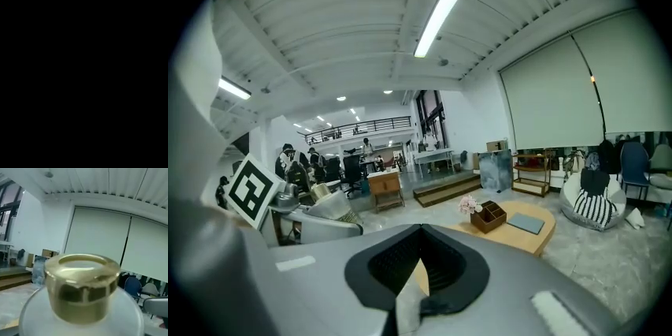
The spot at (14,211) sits three hundred sixty centimetres from the camera.
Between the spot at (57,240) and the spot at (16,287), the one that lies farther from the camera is the spot at (57,240).
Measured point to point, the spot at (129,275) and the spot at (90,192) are two hundred forty-six centimetres apart.
